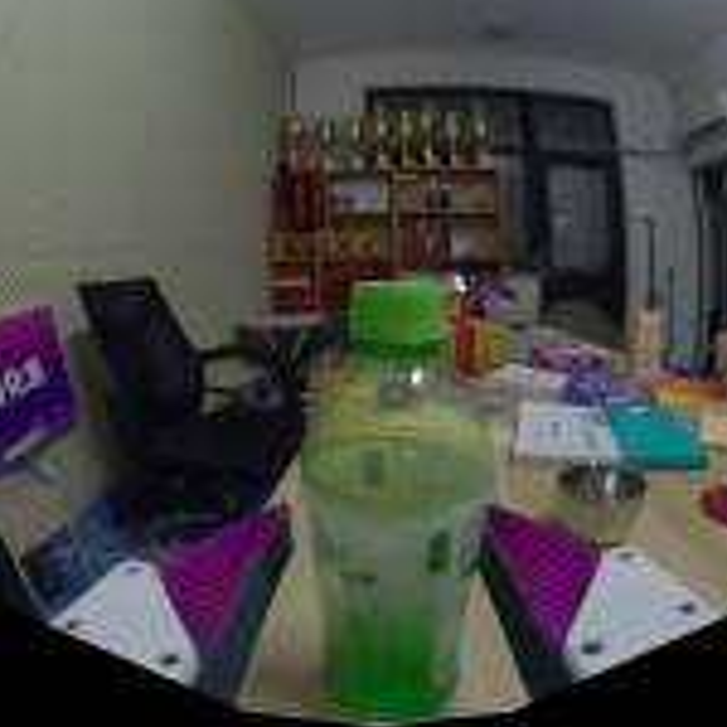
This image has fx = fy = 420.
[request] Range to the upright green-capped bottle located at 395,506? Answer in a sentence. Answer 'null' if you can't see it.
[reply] The range from the camera to the upright green-capped bottle located at 395,506 is 0.1 m.
